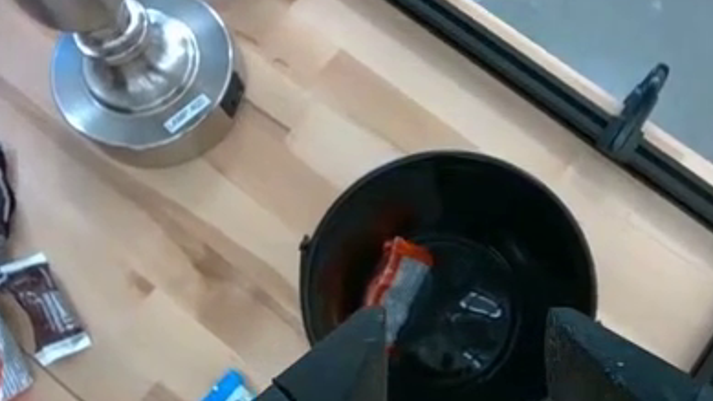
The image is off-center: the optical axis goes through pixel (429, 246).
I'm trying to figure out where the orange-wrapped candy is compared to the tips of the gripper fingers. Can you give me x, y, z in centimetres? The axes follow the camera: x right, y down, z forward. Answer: (-3.5, 0.6, 28.6)
